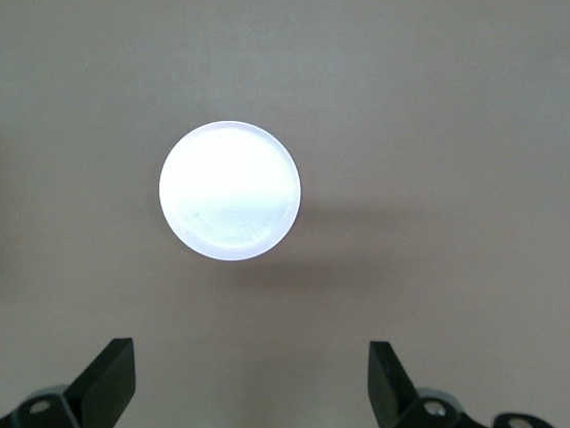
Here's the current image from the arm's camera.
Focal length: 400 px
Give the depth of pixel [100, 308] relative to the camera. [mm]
573
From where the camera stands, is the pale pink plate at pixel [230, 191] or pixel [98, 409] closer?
pixel [98, 409]
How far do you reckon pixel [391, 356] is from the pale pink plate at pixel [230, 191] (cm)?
42.5
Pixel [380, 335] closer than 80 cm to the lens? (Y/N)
Y
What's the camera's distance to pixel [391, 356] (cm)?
13.4
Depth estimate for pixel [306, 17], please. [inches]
19.7
